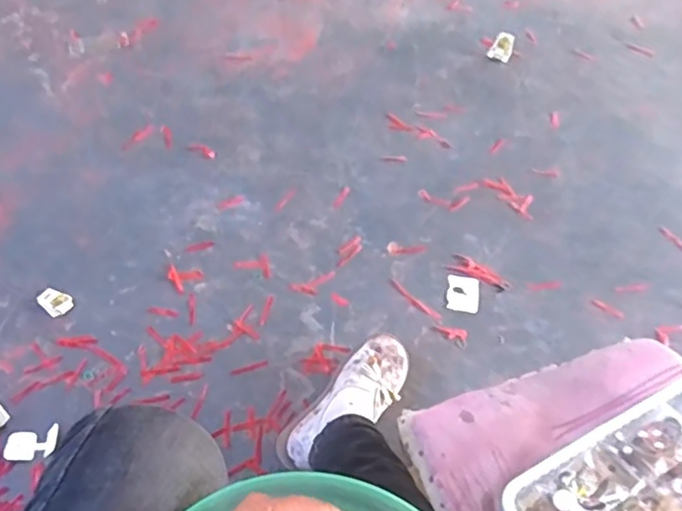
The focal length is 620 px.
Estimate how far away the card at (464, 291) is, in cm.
101.8
